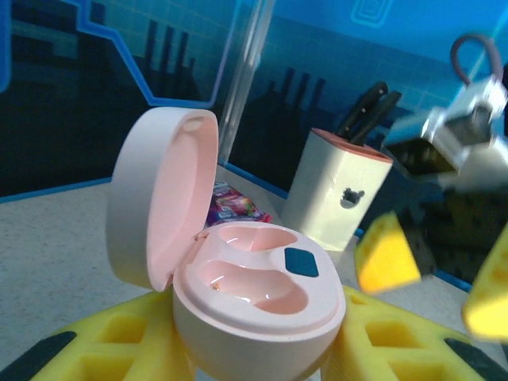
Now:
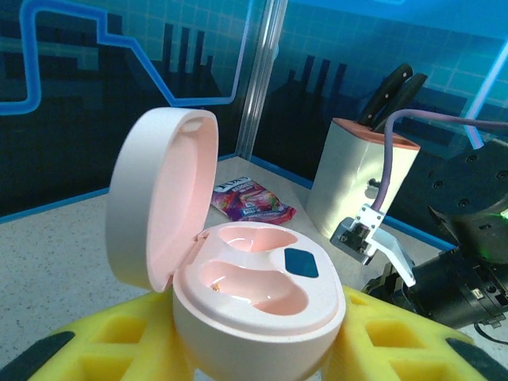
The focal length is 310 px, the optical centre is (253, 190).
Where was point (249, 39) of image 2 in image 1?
[232, 46]
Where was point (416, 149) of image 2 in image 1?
[389, 162]
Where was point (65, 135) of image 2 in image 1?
[33, 123]
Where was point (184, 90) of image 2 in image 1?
[164, 89]
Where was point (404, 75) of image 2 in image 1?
[380, 91]
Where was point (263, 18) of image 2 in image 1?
[247, 28]
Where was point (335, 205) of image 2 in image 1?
[311, 212]
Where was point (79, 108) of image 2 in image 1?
[52, 96]
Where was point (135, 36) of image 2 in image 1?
[118, 29]
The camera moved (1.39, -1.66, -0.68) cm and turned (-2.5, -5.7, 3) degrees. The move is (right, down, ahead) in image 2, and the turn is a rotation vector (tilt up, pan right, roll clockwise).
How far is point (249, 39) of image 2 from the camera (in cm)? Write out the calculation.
In image 1: (232, 46)
Lens distortion: small
Without the rotation = (232, 46) rotated by (2.5, 5.7, -3) degrees = (255, 30)
Parallax in y = 30 − 39 = -9 px, too small to triangulate
Depth ≈ 76.6 cm
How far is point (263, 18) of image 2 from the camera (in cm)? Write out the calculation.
In image 1: (247, 28)
Lens distortion: small
Without the rotation = (247, 28) rotated by (2.5, 5.7, -3) degrees = (269, 10)
Parallax in y = 10 − 18 = -8 px, too small to triangulate
Depth ≈ 76.8 cm
